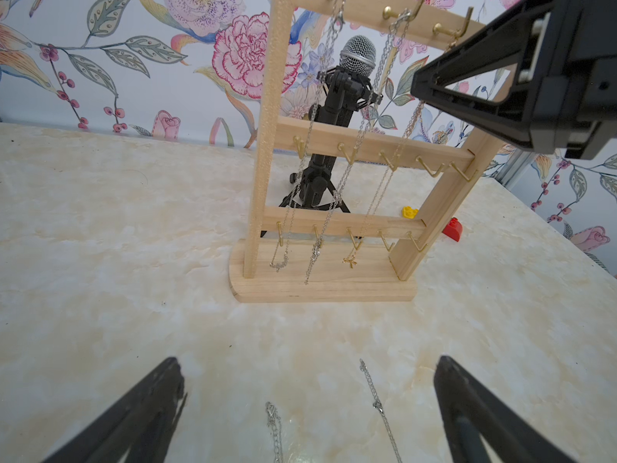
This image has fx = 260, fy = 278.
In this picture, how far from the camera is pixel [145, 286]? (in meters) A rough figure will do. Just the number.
0.28

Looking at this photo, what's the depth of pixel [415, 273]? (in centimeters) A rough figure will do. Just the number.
39

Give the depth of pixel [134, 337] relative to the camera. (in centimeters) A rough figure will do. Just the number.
24

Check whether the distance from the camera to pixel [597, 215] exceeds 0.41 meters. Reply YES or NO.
YES

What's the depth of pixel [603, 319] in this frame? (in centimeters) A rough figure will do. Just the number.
42

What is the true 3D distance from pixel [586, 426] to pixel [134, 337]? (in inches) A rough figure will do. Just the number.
19

